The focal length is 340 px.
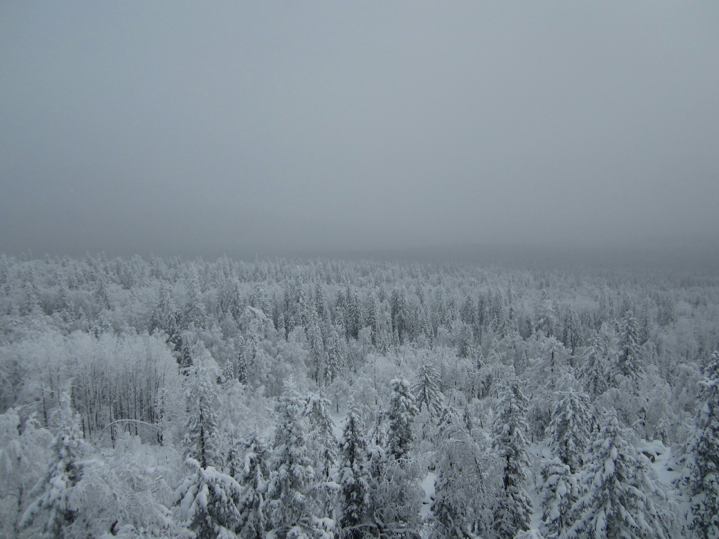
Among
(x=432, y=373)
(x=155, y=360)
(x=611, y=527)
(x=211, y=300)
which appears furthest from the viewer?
(x=211, y=300)

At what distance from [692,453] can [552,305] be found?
69.9m

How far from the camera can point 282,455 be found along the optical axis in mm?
10797

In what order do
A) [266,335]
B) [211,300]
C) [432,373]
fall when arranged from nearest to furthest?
1. [432,373]
2. [266,335]
3. [211,300]

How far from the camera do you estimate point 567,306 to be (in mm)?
77938

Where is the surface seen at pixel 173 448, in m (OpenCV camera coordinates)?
(-13.36, 12.85, 24.34)

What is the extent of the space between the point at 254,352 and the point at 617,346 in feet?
147

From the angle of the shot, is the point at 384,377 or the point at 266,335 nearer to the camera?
the point at 384,377

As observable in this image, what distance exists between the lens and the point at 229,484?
9.48m

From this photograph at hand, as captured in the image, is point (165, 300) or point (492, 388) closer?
point (492, 388)

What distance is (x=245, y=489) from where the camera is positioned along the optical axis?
10961 mm

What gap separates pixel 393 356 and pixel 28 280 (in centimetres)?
6706

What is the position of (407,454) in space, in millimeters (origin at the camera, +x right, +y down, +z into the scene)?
(1852, 7088, 13008)

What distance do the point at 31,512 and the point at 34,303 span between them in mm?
68532

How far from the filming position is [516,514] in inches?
582

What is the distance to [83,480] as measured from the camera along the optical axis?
24.9 ft

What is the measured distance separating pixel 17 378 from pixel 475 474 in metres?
44.6

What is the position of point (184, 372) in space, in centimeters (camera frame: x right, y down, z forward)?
(-2400, 1404, 4641)

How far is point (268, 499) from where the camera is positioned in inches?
421

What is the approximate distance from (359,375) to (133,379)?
30143mm

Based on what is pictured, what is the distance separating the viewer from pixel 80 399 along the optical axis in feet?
119

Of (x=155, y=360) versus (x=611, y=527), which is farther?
(x=155, y=360)

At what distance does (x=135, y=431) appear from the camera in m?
35.8
